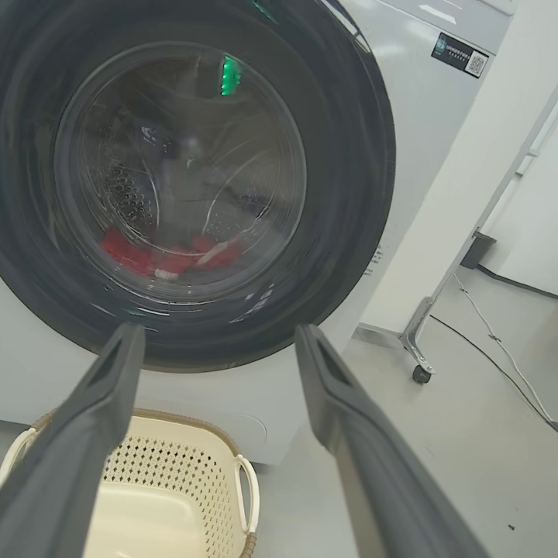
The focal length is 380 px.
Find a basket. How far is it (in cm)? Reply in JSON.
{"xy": [168, 502], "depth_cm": 55.9}
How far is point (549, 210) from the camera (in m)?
2.552
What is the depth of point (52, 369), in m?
0.535
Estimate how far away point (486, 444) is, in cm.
95.3
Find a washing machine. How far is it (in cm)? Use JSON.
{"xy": [182, 148], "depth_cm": 46.7}
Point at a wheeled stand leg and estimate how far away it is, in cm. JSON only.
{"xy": [423, 373], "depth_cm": 111.1}
